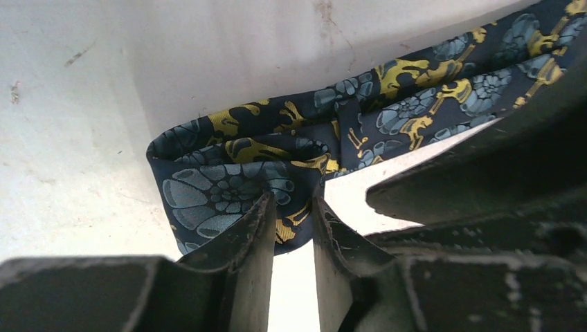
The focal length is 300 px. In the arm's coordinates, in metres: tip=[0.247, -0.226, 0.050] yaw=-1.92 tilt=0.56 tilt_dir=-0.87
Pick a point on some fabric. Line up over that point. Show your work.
Fabric: at (275, 144)
Spot straight below the gripper: (290, 201)
Offset right in the image ≈ -0.001 m
Offset up in the image ≈ 0.022 m
Image right, in the arm's axes = (cos(yaw), sin(yaw)) = (cos(-1.92), sin(-1.92)) = (-0.342, -0.940)
Image up, in the arm's axes = (-sin(yaw), cos(yaw)) = (0.940, -0.342)
Move = offset right × image right + offset up × image up = -0.001 × (-0.342, -0.940) + 0.022 × (0.940, -0.342) = (0.021, -0.007) m
Target = tip + move = (0.247, -0.226) + (0.021, -0.007) = (0.268, -0.233) m
Distance to move = √(0.021² + (-0.007)²) = 0.022 m
Already lined up (within 0.02 m)? 0.022 ≥ 0.02, so no
